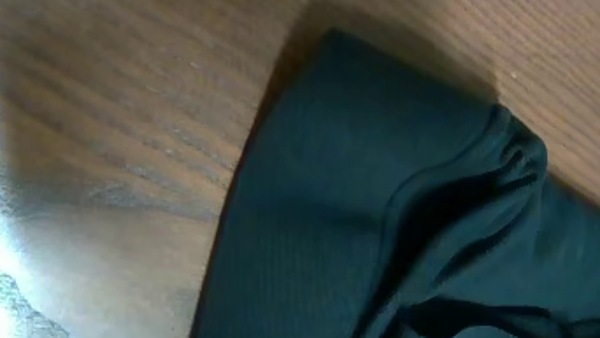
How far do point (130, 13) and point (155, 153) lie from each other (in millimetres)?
44

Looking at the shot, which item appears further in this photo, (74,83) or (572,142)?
(572,142)

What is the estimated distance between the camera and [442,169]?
0.210 m

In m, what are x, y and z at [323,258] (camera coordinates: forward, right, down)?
(0.205, 0.008, 0.032)

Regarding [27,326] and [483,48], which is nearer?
[27,326]

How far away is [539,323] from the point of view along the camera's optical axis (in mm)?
243

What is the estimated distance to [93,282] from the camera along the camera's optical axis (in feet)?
0.602

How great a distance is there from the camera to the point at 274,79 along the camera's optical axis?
0.197 metres

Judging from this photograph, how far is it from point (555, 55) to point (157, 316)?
0.612ft

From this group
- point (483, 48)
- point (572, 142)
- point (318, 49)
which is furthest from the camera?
point (572, 142)

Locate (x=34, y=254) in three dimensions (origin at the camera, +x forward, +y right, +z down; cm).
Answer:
(17.5, -8.5, 2.7)

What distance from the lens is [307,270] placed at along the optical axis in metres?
0.204

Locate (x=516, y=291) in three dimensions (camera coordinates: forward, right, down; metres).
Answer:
(0.233, 0.087, 0.050)

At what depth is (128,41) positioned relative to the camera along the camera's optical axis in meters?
0.178

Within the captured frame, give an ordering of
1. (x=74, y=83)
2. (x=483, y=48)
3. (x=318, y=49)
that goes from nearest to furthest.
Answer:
(x=74, y=83), (x=318, y=49), (x=483, y=48)

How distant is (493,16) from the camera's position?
226 millimetres

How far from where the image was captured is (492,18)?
0.226 metres

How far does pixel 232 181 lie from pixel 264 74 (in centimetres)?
3.8

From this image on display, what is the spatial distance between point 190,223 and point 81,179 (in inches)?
1.52

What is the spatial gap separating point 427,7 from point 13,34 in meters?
0.140

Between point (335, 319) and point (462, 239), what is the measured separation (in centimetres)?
5.5

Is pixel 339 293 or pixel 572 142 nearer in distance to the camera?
pixel 339 293

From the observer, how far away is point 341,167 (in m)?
0.204
